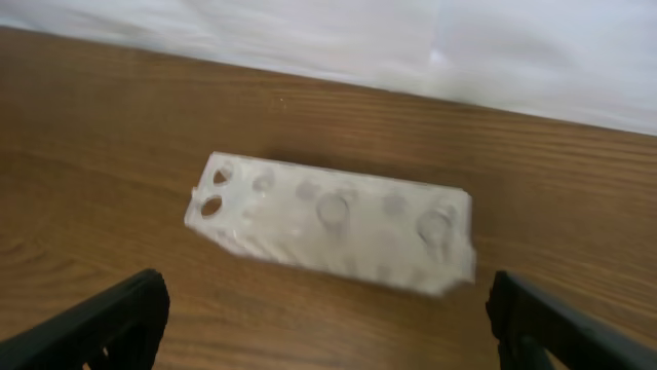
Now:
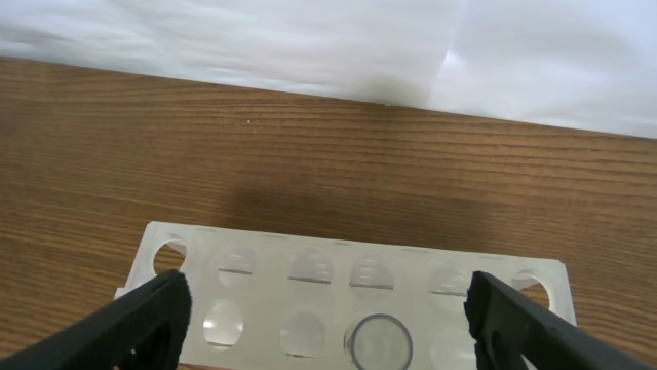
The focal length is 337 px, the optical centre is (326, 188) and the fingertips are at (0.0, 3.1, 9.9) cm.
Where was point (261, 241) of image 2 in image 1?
[279, 168]
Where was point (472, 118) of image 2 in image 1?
[457, 104]
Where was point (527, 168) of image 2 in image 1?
[495, 146]
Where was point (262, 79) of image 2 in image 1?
[294, 67]
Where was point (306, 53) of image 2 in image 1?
[327, 49]
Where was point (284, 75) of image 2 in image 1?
[311, 65]
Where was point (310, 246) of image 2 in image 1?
[311, 173]
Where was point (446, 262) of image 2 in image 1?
[392, 187]
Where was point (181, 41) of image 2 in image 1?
[233, 36]
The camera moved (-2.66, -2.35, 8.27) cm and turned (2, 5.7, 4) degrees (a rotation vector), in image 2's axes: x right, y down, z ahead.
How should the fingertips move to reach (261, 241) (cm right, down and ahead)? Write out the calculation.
Match in image 1: (279, 168)
Lens distortion: small
Corrected for the turn = (279, 168) rotated by (-2, -5.7, -4) degrees = (243, 184)
Disparity in y = 184 - 241 = -57 px
Pixels from centre = 184 - 188 = -4 px
Depth = (focal length × move down - pixels from centre × move ahead) / disparity = (337 × (-2.35) - (-4) × 8.27) / (-57) = (-791.95 - (-33.08)) / (-57) = -758.87 / (-57) = 13.3 cm
Right of the camera = (x - centre x) × depth / focal length = (261 - 326) × 13.3 / 337 = -2.6 cm
Down from the camera = (y - centre y) × depth / focal length = (241 - 188) × 13.3 / 337 = 2.1 cm
From the fingertips = (right, down, depth) - fingertips = (-2.6, 2.1, 13.3) - (0.0, 3.1, 9.9) = (-2.6, -1.0, 3.4) cm
Would the fingertips close on that exact spot? no
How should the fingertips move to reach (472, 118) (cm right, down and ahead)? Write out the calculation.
Match in image 1: (457, 104)
Lens distortion: small
Corrected for the turn = (457, 104) rotated by (-2, -5.7, -4) degrees = (413, 111)
Disparity in x = 413 - 472 = -59 px
Pixels from centre = 413 - 326 = 87 px
Depth = (focal length × move right - pixels from centre × move ahead) / disparity = (337 × (-2.66) - 87 × 8.27) / (-59) = (-896.42 - 719.49) / (-59) = -1615.91 / (-59) = 27.4 cm
Right of the camera = (x - centre x) × depth / focal length = (472 - 326) × 27.4 / 337 = 11.9 cm
Down from the camera = (y - centre y) × depth / focal length = (118 - 188) × 27.4 / 337 = -5.7 cm
From the fingertips = (right, down, depth) - fingertips = (11.9, -5.7, 27.4) - (0.0, 3.1, 9.9) = (11.9, -8.8, 17.5) cm
Would the fingertips close on that exact spot? no
